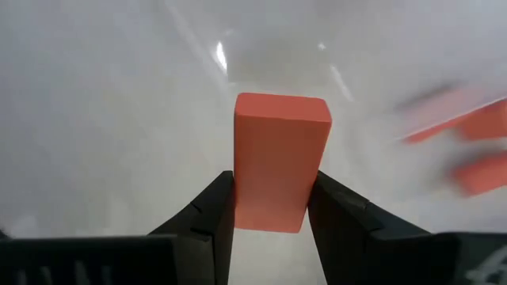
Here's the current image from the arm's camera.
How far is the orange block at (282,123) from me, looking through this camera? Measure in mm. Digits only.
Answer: 79
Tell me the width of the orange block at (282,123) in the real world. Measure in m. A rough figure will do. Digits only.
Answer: 0.03
